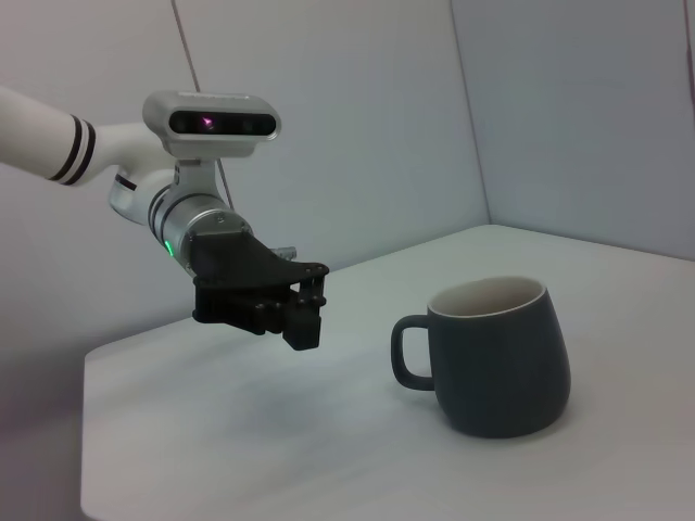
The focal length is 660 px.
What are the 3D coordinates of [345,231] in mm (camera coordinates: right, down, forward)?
(-13, -44, 949)

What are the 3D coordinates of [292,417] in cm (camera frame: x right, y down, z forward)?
(-5.0, 12.6, 53.2)

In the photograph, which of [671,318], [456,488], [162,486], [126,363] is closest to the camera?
[456,488]

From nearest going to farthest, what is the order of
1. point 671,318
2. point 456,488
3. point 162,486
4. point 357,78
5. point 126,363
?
1. point 456,488
2. point 162,486
3. point 671,318
4. point 126,363
5. point 357,78

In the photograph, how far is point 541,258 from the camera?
2.591 feet

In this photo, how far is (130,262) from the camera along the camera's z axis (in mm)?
848

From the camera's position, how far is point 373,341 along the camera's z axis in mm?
651

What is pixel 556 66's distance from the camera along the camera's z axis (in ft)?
2.535

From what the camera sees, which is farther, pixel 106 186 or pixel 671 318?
pixel 106 186

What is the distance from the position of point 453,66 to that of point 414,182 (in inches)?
6.91

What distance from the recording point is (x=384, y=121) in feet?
3.080

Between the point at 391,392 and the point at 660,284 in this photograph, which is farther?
the point at 660,284

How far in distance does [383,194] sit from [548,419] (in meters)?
0.565

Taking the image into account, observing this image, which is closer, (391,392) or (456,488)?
(456,488)

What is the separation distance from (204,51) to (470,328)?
1.909 feet

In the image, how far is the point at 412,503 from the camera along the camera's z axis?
0.392 meters

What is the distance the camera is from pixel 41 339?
82.4cm

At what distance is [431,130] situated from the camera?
0.965 m

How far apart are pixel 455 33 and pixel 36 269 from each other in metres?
0.646

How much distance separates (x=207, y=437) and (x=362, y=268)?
43.5 cm

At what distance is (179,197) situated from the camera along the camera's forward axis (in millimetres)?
510

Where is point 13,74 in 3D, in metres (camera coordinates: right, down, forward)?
(-0.399, -0.220, 0.776)

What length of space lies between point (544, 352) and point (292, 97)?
0.577 meters
